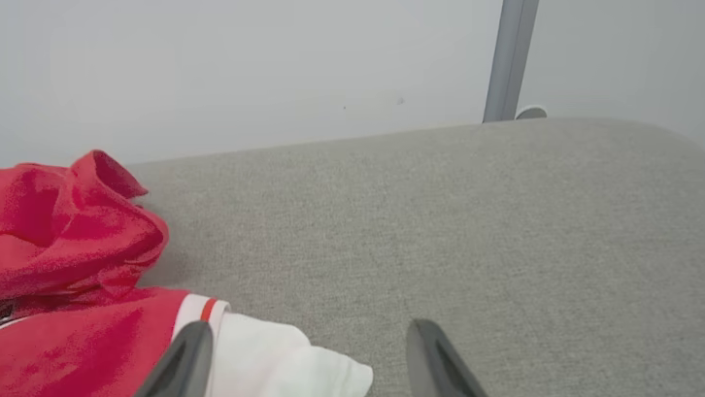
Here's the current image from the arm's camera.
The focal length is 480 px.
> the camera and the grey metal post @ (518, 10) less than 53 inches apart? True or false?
True.
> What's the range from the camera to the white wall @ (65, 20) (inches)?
Roughly 18.6 inches.
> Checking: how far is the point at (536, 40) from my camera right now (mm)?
Roughly 656 millimetres from the viewpoint.
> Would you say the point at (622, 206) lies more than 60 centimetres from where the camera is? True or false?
False.
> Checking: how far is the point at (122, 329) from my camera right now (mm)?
Its depth is about 185 millimetres.
